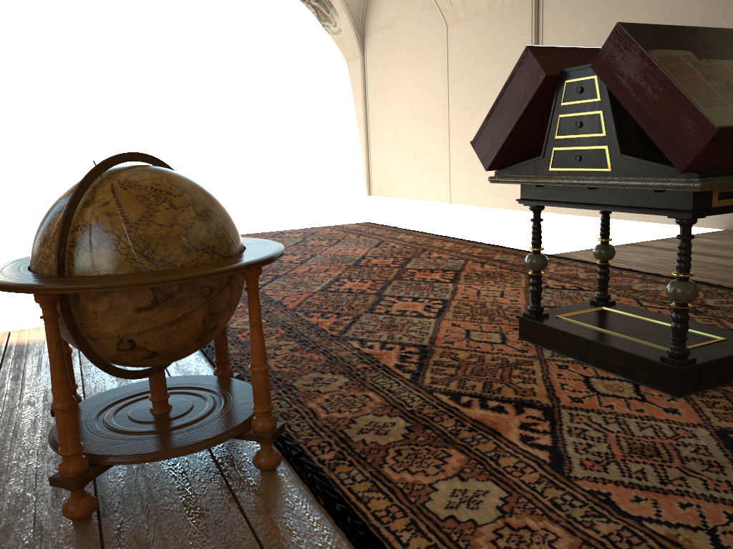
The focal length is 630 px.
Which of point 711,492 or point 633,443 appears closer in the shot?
point 711,492

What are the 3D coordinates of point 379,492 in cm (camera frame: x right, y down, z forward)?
(5, 84, 260)

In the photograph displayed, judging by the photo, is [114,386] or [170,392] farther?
[114,386]

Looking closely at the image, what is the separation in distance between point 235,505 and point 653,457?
1.81 m

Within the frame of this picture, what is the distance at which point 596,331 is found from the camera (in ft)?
13.3

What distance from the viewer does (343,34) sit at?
1945cm

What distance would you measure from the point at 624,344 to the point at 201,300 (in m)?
2.51

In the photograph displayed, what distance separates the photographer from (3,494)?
2793mm

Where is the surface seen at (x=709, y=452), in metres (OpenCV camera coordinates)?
(1.52, 0.73, 2.81)

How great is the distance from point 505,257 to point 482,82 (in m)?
7.58

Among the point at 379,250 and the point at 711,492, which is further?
the point at 379,250

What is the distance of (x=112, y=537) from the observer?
2.42m

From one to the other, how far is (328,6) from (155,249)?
18.4 metres

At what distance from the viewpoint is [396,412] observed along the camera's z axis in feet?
11.1

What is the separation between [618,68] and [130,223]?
8.08 ft

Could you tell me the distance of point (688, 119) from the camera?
9.49 feet

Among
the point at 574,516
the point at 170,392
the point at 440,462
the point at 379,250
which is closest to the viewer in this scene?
the point at 574,516

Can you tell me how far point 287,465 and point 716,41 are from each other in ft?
10.2

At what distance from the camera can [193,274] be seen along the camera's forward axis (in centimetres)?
236

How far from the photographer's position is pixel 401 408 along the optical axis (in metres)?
3.43

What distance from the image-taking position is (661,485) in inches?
101

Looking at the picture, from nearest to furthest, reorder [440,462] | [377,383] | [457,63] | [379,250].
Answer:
[440,462], [377,383], [379,250], [457,63]

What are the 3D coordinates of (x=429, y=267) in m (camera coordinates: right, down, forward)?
(0.73, -0.23, 7.43)
